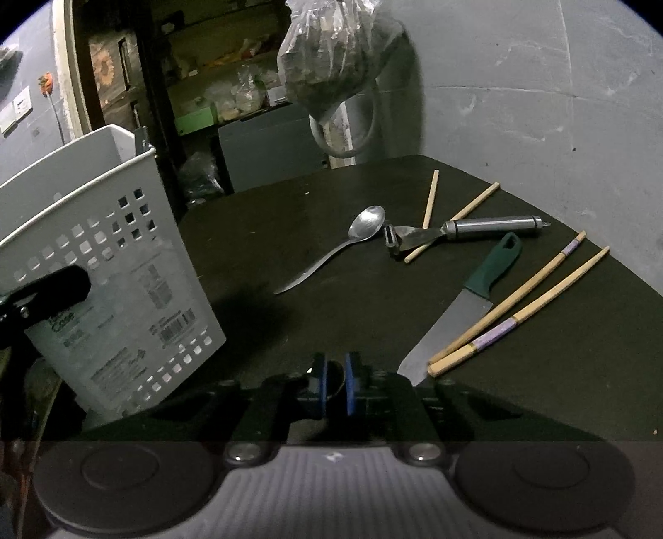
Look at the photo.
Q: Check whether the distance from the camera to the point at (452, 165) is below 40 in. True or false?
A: true
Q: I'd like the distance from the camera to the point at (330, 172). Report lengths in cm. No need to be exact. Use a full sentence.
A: The point at (330, 172) has a depth from the camera of 55 cm.
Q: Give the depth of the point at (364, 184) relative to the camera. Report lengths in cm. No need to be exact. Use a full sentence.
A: Seen from the camera, the point at (364, 184) lies at a depth of 46 cm.
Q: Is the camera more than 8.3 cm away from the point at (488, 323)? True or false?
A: true
